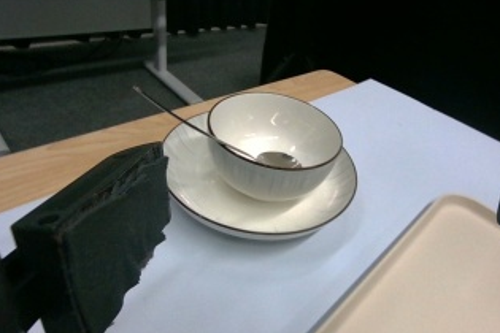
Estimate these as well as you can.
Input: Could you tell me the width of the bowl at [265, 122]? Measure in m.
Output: 0.108 m
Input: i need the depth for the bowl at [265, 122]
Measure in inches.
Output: 13.1 in
